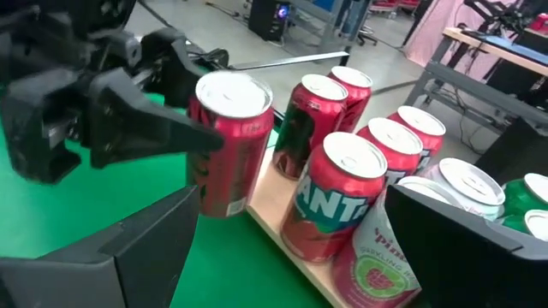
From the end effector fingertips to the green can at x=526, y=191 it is 261 millimetres.
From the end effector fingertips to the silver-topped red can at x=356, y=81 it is 279 millimetres.
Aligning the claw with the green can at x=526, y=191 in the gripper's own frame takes 219 millimetres to the right and 64 millimetres down.
